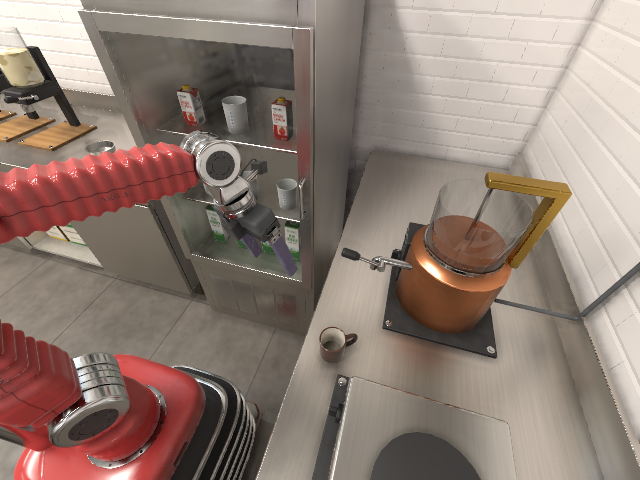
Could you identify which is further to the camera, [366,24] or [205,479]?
[366,24]

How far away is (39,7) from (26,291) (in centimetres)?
168.7

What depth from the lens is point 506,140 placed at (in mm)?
1378

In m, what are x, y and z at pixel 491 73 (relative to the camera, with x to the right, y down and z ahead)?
(0.704, -0.684, 1.224)

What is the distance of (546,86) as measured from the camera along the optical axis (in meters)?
1.20

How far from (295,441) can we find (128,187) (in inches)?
23.54

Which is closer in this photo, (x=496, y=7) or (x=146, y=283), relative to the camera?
(x=496, y=7)

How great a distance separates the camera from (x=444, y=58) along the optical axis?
1.24m

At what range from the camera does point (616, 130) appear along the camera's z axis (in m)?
0.81

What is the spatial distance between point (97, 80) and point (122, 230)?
3.227 ft

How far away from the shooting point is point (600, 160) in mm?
849

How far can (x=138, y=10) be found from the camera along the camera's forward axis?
795 millimetres

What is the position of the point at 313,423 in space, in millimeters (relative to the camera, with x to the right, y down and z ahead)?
(-15, 412, 669)

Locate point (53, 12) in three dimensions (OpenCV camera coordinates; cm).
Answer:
(-141.3, -120.6, 158.0)

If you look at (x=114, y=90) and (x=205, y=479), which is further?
(x=114, y=90)

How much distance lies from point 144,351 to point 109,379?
51.85 inches

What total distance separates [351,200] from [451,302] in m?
1.20

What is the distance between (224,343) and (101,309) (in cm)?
85.5

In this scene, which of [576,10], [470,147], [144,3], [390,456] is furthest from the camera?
[470,147]

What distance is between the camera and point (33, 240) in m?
2.08

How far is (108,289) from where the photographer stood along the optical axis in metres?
2.00

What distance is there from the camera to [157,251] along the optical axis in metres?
1.60

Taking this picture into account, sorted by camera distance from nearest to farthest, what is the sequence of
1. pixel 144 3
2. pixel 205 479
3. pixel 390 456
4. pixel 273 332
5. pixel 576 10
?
pixel 390 456
pixel 144 3
pixel 205 479
pixel 576 10
pixel 273 332
